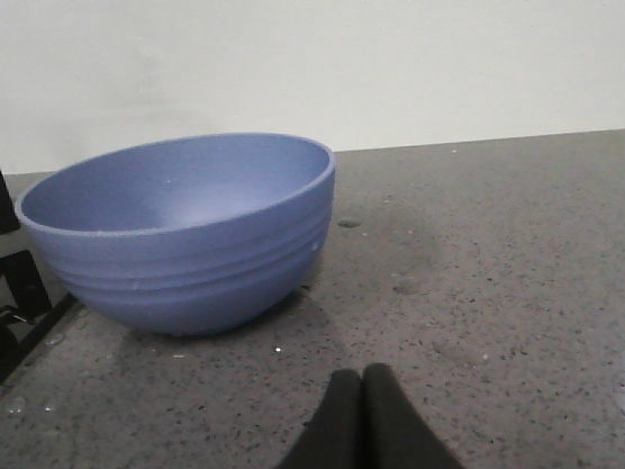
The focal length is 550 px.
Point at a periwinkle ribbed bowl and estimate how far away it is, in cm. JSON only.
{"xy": [181, 231], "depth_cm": 20.5}
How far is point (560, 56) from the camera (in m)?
0.529
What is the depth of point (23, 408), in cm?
23.5
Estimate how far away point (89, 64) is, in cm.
53.4
